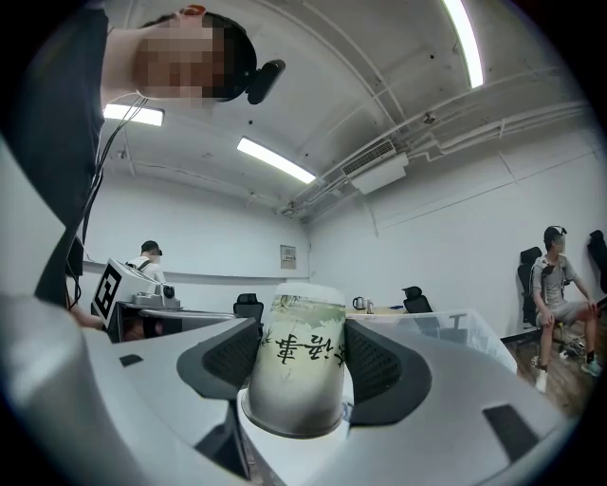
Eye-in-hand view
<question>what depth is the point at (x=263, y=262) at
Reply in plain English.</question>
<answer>The distance from the camera to the point at (x=263, y=262) is 2.82 meters.</answer>
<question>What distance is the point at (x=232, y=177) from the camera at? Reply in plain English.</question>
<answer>Relative to the camera, the point at (x=232, y=177) sits at a depth of 2.34 meters.</answer>
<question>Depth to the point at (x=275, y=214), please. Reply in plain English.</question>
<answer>Seen from the camera, the point at (x=275, y=214) lies at a depth of 3.32 meters.</answer>
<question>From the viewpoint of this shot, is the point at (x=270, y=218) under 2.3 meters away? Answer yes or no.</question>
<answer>no</answer>
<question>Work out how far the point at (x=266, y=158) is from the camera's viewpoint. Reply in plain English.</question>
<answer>The point at (x=266, y=158) is at a depth of 1.68 meters.</answer>
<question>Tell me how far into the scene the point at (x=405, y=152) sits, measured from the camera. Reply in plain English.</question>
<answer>The scene depth at the point at (x=405, y=152) is 1.58 meters.</answer>
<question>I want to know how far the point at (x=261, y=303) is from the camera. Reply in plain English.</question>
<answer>The point at (x=261, y=303) lies at roughly 2.10 meters from the camera.</answer>
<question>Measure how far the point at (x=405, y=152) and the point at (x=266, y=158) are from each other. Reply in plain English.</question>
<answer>Between the point at (x=405, y=152) and the point at (x=266, y=158), the distance is 1.96 meters.</answer>
